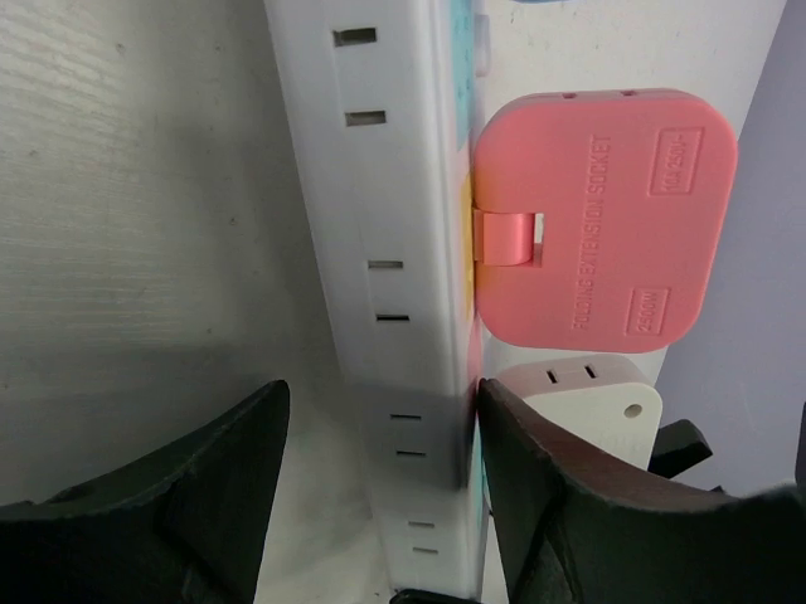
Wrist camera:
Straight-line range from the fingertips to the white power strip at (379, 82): 3.6 in.
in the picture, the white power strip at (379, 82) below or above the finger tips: Above.
